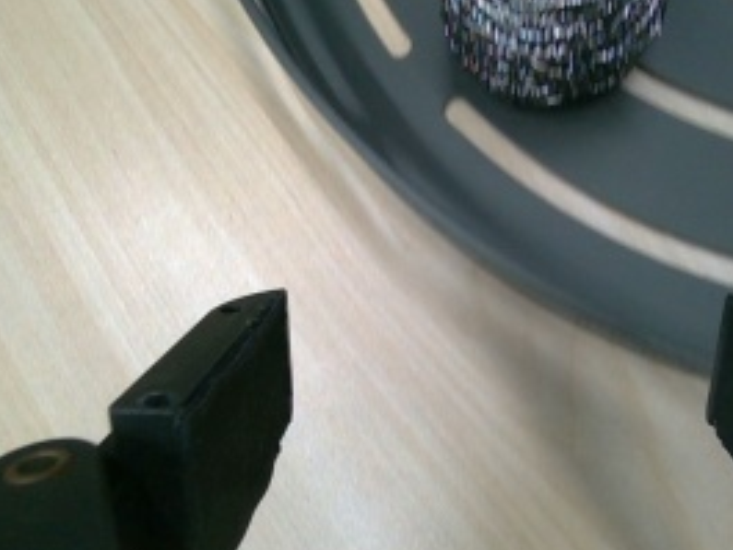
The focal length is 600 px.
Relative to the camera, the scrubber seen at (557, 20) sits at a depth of 13.8 centimeters.
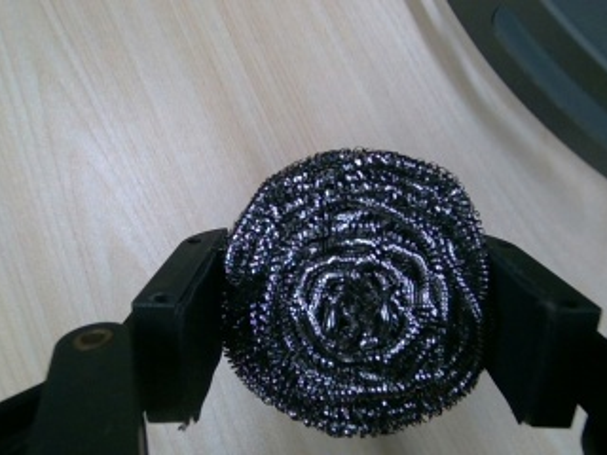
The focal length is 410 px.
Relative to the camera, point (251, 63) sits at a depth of 17.0 centimeters.
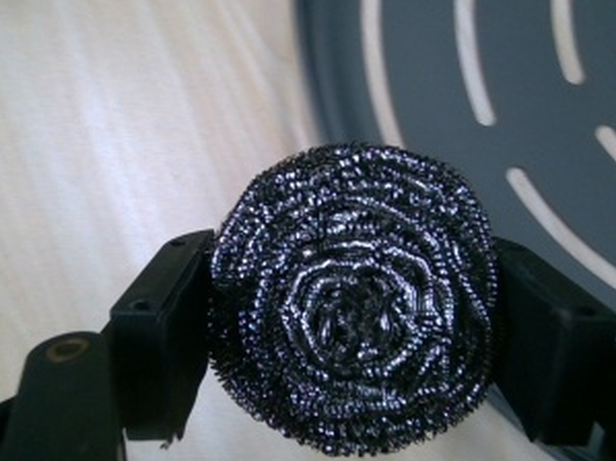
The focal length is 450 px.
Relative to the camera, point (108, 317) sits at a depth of 20.1 centimeters.
